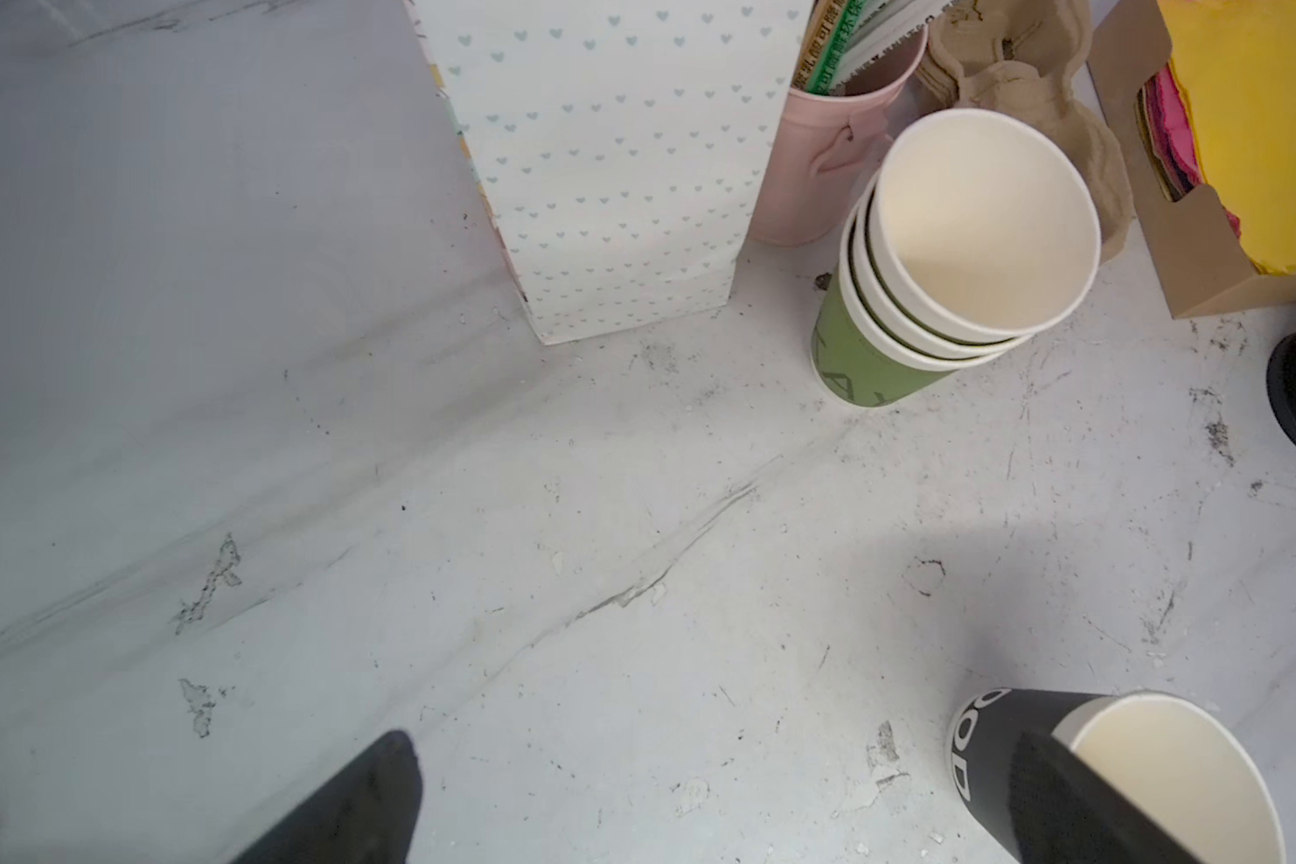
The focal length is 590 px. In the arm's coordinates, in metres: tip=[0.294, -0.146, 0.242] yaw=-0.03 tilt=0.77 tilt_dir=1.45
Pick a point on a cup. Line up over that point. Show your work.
Cup: at (1171, 789)
Spot straight below the gripper: (675, 674)
Offset right in the picture ≈ 0.209 m
Offset up in the picture ≈ -0.041 m
Picture right, in the arm's axes = (cos(yaw), sin(yaw)) = (cos(-0.03), sin(-0.03)) = (1.000, -0.030)
Picture up, in the arm's axes = (-sin(yaw), cos(yaw)) = (0.030, 1.000)
Move = offset right · picture right + offset up · picture up = 0.209 · (1.000, -0.030) + (-0.041) · (0.030, 1.000) = (0.208, -0.047) m
Goal = tip + move = (0.294, -0.146) + (0.208, -0.047) = (0.502, -0.193) m
Length of the move = √(0.208² + (-0.047)²) = 0.213 m
Lined up already (within 0.02 m)? 0.213 ≥ 0.02, so no
